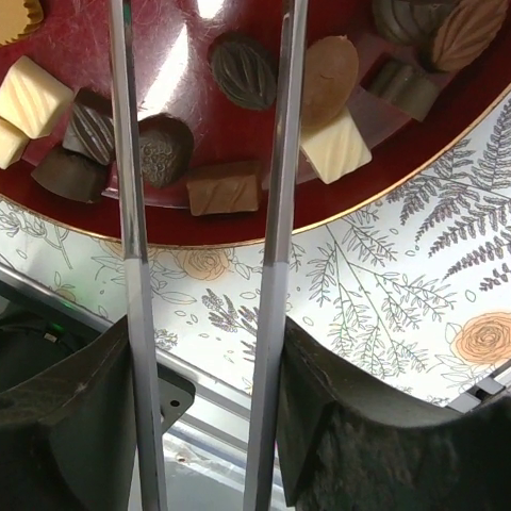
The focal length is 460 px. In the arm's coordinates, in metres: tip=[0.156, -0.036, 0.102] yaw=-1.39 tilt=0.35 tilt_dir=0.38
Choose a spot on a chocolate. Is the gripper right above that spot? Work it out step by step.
Chocolate: at (244, 71)
Where the gripper would land: (221, 213)
Error right in the image ≈ 0.009 m
Error up in the image ≈ 0.062 m
Image right, in the arm's axes = (cos(yaw), sin(yaw)) = (cos(-1.39), sin(-1.39)) = (0.180, -0.984)
Image up, in the arm's axes = (-sin(yaw), cos(yaw)) = (0.984, 0.180)
Move = error right * image right + error up * image up = 0.009 * (0.180, -0.984) + 0.062 * (0.984, 0.180) = (0.063, 0.002) m
New position = tip + move = (0.156, -0.036) + (0.063, 0.002) = (0.219, -0.034) m
Distance to move = sqrt(0.063^2 + 0.002^2) = 0.063 m
Lined up (within 0.02 m)? 0.063 >= 0.02, so no
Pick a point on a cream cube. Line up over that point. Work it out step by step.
Cream cube: at (34, 98)
Where the gripper would land: (221, 213)
Error right in the image ≈ -0.080 m
Error up in the image ≈ 0.052 m
Image right, in the arm's axes = (cos(yaw), sin(yaw)) = (cos(-1.39), sin(-1.39)) = (0.180, -0.984)
Image up, in the arm's axes = (-sin(yaw), cos(yaw)) = (0.984, 0.180)
Move = error right * image right + error up * image up = -0.080 * (0.180, -0.984) + 0.052 * (0.984, 0.180) = (0.037, 0.088) m
New position = tip + move = (0.156, -0.036) + (0.037, 0.088) = (0.193, 0.052) m
Distance to move = sqrt(0.037^2 + 0.088^2) = 0.095 m
Lined up before the move (within 0.02 m)? 0.095 >= 0.02, so no
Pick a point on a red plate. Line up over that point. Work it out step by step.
Red plate: at (178, 26)
Where the gripper would land: (221, 213)
Error right in the image ≈ -0.019 m
Error up in the image ≈ 0.079 m
Image right, in the arm's axes = (cos(yaw), sin(yaw)) = (cos(-1.39), sin(-1.39)) = (0.180, -0.984)
Image up, in the arm's axes = (-sin(yaw), cos(yaw)) = (0.984, 0.180)
Move = error right * image right + error up * image up = -0.019 * (0.180, -0.984) + 0.079 * (0.984, 0.180) = (0.074, 0.033) m
New position = tip + move = (0.156, -0.036) + (0.074, 0.033) = (0.230, -0.003) m
Distance to move = sqrt(0.074^2 + 0.033^2) = 0.081 m
Lined up before the move (within 0.02 m)? 0.081 >= 0.02, so no
